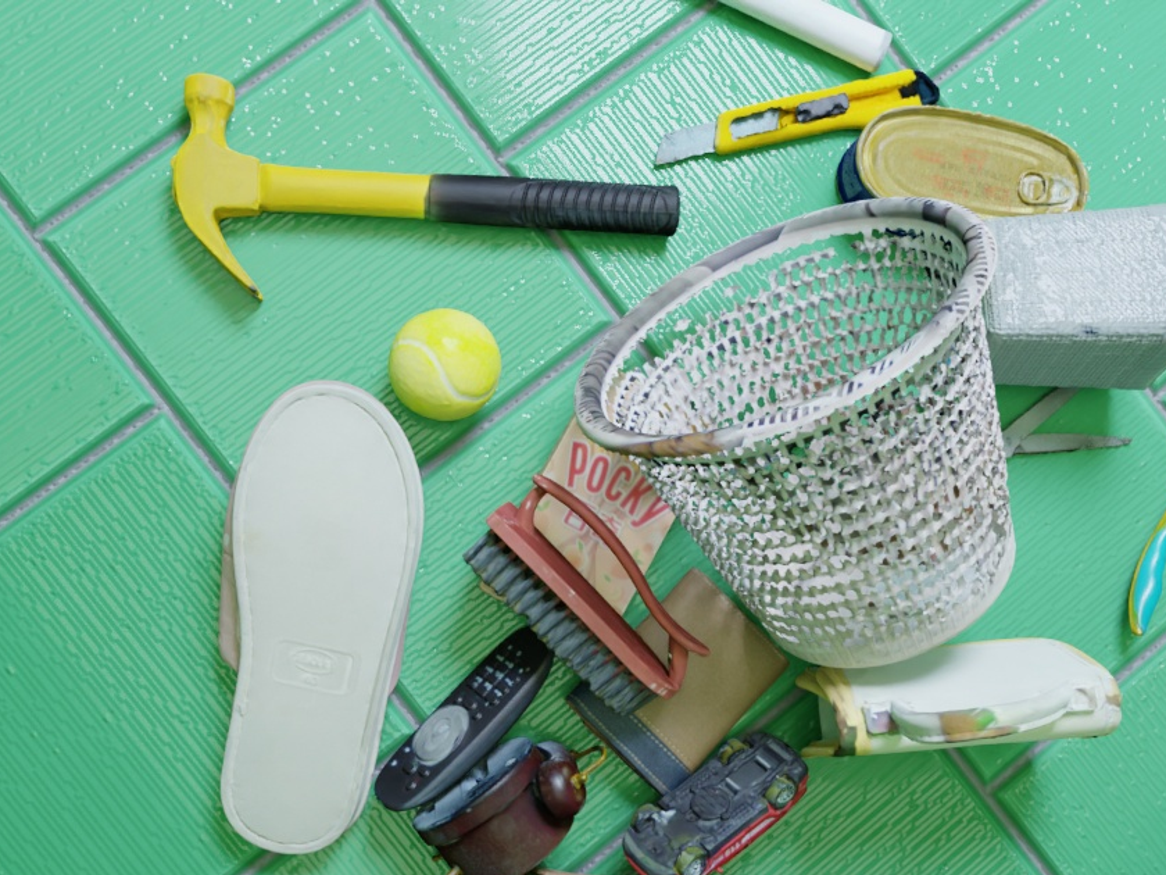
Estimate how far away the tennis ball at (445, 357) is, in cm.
74.5
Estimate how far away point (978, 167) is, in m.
0.772
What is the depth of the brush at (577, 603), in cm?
72.0
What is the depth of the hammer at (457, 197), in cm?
76.5
